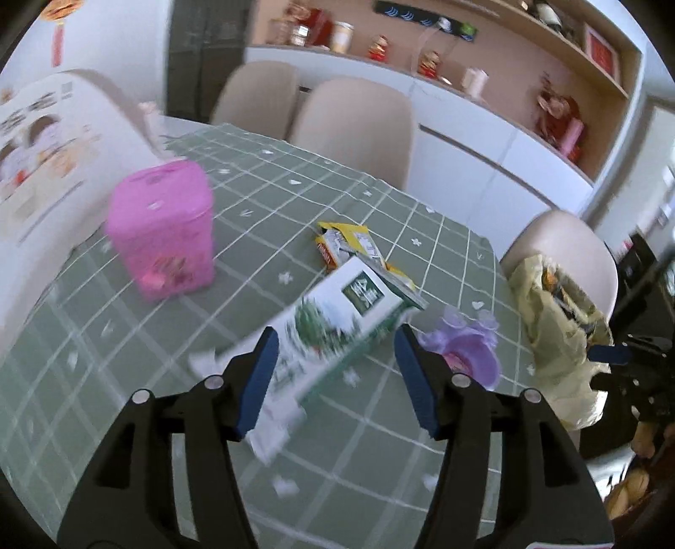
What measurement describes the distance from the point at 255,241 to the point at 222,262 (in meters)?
0.044

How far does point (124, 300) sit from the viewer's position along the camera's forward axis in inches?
7.02

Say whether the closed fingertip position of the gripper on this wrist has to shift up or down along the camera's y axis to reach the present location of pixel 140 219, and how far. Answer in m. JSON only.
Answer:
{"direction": "up", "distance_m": 0.066}

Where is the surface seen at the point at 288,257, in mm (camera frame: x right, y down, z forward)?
(-46, -12, 258)

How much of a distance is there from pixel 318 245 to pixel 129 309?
20.0 cm

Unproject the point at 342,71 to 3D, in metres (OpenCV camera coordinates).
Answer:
(0.032, -0.804, 0.827)

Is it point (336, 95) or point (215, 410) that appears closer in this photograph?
point (215, 410)

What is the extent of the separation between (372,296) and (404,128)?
0.773 m

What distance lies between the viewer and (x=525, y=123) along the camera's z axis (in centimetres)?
81.6

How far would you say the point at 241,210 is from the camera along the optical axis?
29.0 centimetres

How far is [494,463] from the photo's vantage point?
14.8 cm

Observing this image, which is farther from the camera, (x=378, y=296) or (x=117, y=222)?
(x=378, y=296)

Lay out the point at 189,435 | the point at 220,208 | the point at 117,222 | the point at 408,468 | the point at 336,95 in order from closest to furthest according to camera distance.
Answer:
the point at 189,435
the point at 117,222
the point at 408,468
the point at 220,208
the point at 336,95

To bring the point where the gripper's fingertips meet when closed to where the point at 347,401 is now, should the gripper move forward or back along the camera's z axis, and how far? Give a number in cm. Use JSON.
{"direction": "forward", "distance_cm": 4.5}

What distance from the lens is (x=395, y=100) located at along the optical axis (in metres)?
0.720

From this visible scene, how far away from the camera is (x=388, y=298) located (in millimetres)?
199

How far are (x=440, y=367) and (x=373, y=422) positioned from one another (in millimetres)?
116

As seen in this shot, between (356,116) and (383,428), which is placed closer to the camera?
(383,428)

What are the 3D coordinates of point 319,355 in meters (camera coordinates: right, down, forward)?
(-0.010, 0.057, 0.164)

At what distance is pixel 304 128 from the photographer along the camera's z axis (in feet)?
2.520

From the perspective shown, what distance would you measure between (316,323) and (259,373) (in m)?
0.090

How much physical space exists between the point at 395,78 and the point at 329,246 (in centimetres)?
90.2

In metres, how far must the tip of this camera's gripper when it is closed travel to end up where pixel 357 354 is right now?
0.053

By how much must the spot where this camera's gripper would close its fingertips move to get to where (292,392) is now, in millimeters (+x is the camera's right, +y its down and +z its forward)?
(-26, 42, 17)

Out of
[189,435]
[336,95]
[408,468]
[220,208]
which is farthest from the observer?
[336,95]

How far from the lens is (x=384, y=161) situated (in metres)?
0.837

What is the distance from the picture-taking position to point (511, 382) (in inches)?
8.19
